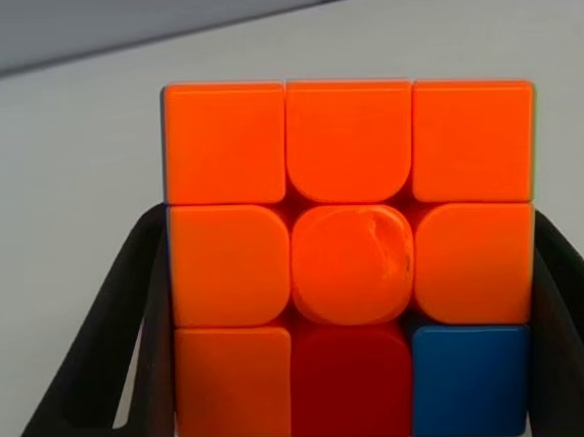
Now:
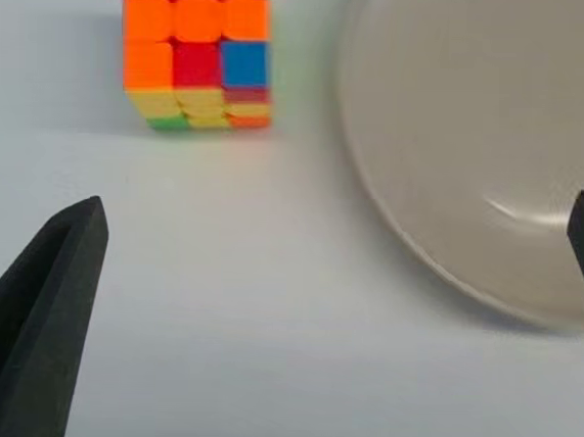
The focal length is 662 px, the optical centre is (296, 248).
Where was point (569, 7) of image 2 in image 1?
hidden
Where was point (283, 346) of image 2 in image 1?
out of view
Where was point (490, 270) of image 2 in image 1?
out of view
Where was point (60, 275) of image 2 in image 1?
on the gripper
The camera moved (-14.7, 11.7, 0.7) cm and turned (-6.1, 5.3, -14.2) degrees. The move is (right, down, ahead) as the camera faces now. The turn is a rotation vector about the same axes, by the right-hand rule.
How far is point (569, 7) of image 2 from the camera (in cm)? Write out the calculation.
In image 1: hidden, so can't triangulate
Depth by eye: about 30.6 cm
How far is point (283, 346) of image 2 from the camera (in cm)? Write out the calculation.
In image 1: out of view, so can't triangulate
Depth by eye: about 29.5 cm
